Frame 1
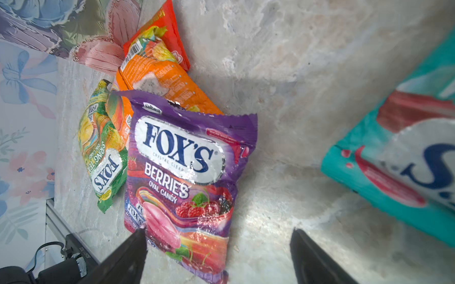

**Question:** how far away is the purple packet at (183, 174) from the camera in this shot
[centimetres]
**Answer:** 13.3 cm

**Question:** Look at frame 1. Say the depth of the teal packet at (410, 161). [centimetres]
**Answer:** 8.4 cm

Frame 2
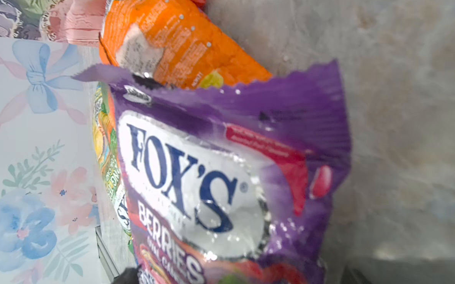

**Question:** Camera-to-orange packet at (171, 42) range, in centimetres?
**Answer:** 12.5 cm

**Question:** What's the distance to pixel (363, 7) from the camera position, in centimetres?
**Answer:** 7.8 cm

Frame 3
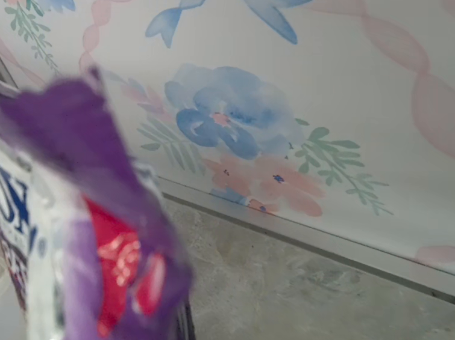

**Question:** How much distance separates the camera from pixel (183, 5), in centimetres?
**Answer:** 39.6 cm

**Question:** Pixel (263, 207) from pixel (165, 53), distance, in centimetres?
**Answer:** 24.8 cm

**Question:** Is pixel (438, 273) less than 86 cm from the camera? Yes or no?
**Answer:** yes

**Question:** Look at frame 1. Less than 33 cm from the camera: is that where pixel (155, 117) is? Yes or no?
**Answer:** yes

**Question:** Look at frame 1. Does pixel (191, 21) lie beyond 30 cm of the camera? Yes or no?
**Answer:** no

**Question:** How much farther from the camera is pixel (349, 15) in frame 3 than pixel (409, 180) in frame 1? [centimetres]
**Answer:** 27.1 cm

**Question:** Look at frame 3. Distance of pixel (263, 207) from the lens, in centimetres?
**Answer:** 60.0 cm

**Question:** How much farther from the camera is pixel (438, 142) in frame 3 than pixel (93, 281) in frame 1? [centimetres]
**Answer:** 36.5 cm

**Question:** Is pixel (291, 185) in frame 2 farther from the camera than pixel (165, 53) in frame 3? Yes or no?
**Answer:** no

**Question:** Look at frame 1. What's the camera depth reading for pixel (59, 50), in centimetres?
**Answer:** 18.4 cm

